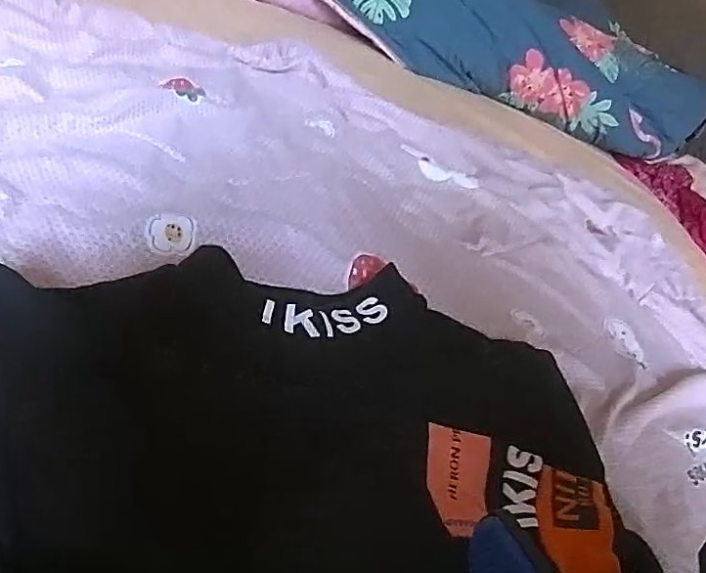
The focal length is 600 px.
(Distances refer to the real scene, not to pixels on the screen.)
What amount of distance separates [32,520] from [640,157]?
4.815 feet

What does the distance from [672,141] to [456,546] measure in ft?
4.618

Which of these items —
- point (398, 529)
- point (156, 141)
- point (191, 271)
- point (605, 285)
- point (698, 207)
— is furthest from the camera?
point (698, 207)

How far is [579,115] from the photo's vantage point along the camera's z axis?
1188mm

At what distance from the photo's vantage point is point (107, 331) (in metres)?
0.272

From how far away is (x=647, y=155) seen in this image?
1315 mm

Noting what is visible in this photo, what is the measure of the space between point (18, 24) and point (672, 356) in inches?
30.13

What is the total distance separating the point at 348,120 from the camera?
64.0 centimetres

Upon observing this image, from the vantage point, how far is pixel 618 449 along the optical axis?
43.9cm

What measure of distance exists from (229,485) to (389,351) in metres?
0.156

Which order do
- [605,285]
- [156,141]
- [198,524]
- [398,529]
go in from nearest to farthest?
[198,524] < [398,529] < [156,141] < [605,285]

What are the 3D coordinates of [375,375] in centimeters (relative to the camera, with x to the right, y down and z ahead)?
(1.4, 5.2, 35.3)

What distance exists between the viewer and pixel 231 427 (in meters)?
0.274

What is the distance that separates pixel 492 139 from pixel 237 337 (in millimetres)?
692

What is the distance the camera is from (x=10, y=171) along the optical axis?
0.341 m

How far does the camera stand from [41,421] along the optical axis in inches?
8.65

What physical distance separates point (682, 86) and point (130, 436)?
1656mm

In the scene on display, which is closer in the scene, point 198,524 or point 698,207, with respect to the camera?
point 198,524

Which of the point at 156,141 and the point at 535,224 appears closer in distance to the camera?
the point at 156,141

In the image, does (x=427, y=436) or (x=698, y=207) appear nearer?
(x=427, y=436)

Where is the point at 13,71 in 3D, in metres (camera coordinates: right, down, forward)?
(-0.276, -0.193, 0.430)

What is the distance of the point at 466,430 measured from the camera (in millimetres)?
349

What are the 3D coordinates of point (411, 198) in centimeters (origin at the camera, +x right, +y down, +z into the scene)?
(5.8, -8.4, 57.8)
